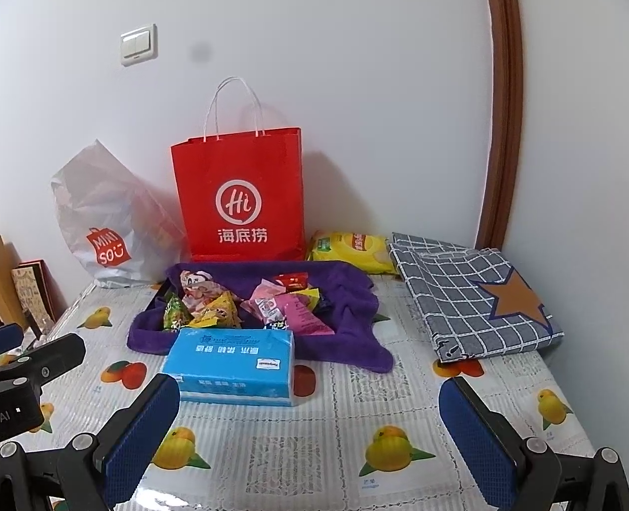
Camera distance of point x=151, y=284?
[A] 1.210 m
[B] 0.574 m
[C] 0.272 m
[D] 2.552 m
B
Point x=250, y=254 or point x=366, y=361: which one is farther away from the camera?
[A] point x=366, y=361
[B] point x=250, y=254
B
Between point x=481, y=239 and point x=354, y=75, which is at greater depth?
[A] point x=481, y=239
[B] point x=354, y=75
A
If you stretched a string from point x=69, y=197 straight to point x=366, y=361, how long would it be?
[A] 0.561 m
[B] 0.342 m
A
Looking at this photo, what's the depth of point x=69, y=197?
[A] 0.409 m
[B] 0.712 m
A
what depth is point x=173, y=253 at
[A] 0.284 m
[B] 0.832 m
[C] 0.581 m
[D] 0.406 m
C
